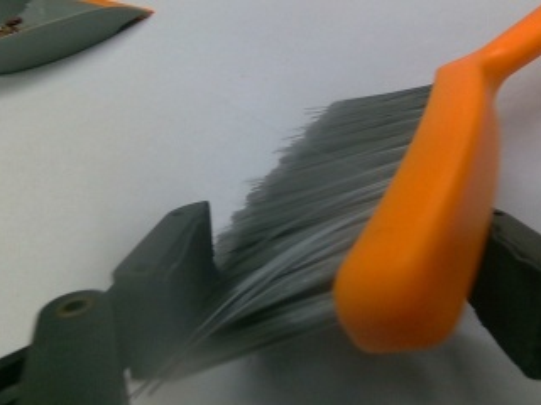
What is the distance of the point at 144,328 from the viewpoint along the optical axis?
0.226ft

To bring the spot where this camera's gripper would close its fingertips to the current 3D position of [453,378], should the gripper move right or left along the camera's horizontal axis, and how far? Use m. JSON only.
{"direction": "right", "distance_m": 0.035}

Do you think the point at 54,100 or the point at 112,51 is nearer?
the point at 54,100

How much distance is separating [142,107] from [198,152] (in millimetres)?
66

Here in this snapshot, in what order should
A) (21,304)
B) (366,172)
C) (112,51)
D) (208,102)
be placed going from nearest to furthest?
(366,172)
(21,304)
(208,102)
(112,51)

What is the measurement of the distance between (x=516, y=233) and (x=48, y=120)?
26.4 cm

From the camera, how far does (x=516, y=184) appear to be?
131 mm

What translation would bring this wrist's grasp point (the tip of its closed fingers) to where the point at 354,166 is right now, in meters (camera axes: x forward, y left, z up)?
(0.024, -0.014, 0.020)

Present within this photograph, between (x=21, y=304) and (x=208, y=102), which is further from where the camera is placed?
(x=208, y=102)

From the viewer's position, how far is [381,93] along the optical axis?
0.600 feet

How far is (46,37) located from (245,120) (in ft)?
0.697

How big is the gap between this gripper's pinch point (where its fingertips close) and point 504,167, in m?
0.081

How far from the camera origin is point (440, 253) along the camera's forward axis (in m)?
0.063

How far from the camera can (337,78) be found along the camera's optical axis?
0.657ft

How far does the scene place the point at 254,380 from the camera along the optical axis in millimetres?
116

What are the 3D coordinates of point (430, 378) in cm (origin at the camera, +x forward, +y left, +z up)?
(10.3, -4.6, -5.1)

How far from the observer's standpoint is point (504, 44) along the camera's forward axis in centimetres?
11.2

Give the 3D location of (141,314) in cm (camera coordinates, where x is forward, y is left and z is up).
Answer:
(6.8, 2.3, -2.0)

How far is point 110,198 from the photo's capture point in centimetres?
18.1

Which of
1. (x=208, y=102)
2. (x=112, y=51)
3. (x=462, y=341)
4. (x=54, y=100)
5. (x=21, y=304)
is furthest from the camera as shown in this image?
(x=112, y=51)

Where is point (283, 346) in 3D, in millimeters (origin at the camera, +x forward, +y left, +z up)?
(107, -4, -42)

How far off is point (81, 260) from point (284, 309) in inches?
4.38

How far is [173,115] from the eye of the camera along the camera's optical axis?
8.41 inches

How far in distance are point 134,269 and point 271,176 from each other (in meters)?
0.100

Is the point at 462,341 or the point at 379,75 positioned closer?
the point at 462,341

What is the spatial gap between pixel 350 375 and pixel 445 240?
0.064m

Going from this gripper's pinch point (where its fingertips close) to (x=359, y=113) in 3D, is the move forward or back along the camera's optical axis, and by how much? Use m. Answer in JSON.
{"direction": "forward", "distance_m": 0.064}
